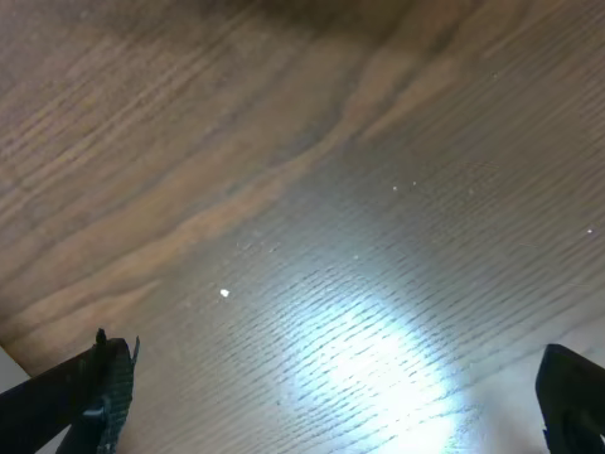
Need the farther of the spot at [136, 337] and the spot at [232, 112] from the camera. Tell me briefly. -> I think the spot at [136, 337].
Can you tell how far the spot at [571, 290] is from the camera? Tell me briefly. -> The spot at [571, 290] sits about 0.23 metres away.
So how far away from us is the spot at [320, 213] in this picture? Tell me briefly. -> It's about 0.23 metres away.
Estimate how far from the lens the spot at [214, 308] is. Tell me briefly. -> It's about 0.25 metres away.
what's the real distance the spot at [472, 249] to the spot at [571, 290]
Tell me briefly. -> They're about 0.07 metres apart.
Please tell me the depth of the spot at [472, 249] as seen from the camera. Tell me briefly. -> Roughly 0.22 metres.
